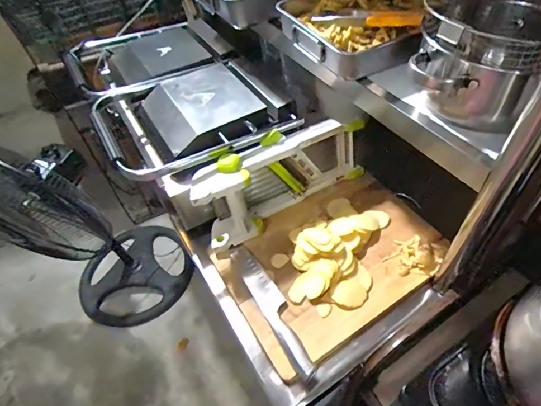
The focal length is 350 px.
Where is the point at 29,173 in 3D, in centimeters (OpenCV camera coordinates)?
(-74.8, -9.2, 117.5)

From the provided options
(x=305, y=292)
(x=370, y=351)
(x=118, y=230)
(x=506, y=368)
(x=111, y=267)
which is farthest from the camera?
(x=118, y=230)

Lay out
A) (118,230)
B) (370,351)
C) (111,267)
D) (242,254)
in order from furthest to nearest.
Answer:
(118,230), (111,267), (242,254), (370,351)

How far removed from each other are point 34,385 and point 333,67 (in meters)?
1.586

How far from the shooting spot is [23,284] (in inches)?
69.64

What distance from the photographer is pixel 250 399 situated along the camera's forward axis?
1218 mm

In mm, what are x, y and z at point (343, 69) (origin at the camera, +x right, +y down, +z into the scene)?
(116, -211, 541)

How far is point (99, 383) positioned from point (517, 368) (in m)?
1.427

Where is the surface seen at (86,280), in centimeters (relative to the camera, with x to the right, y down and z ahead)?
(-72.5, 30.8, 146.7)

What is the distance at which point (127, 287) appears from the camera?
153.9cm

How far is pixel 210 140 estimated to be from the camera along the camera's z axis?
2.220 feet

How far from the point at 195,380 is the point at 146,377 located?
19.4 centimetres

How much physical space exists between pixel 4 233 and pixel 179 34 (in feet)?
3.333

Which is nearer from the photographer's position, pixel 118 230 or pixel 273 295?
pixel 273 295

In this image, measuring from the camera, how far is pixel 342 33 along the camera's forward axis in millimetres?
606

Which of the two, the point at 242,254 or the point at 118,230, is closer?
the point at 242,254

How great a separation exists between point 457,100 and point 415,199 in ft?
0.935

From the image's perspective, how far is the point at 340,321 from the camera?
0.575 meters

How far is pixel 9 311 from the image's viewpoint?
176.1 centimetres

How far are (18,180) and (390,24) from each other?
3.964 ft

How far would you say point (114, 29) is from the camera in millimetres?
1024

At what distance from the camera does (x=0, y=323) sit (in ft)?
4.988

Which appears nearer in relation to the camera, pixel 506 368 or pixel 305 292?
pixel 506 368
